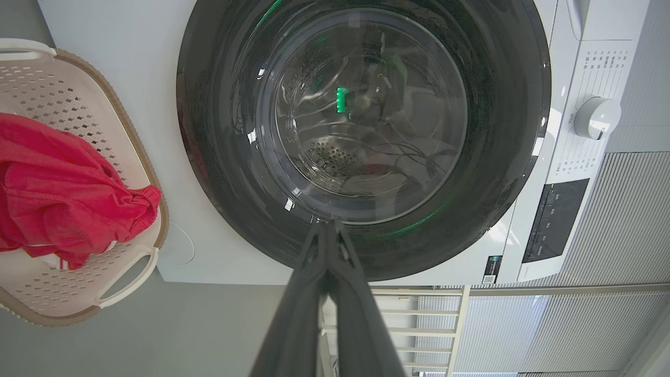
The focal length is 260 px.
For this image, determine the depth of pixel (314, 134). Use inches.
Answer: ~14.7 in.
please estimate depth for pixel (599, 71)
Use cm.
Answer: ~28.2 cm.
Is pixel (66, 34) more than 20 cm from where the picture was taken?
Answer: Yes.
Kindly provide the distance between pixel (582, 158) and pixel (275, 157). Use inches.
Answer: ~16.9 in.
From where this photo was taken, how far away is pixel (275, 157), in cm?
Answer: ~39.2 cm.
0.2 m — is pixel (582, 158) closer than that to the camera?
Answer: No.
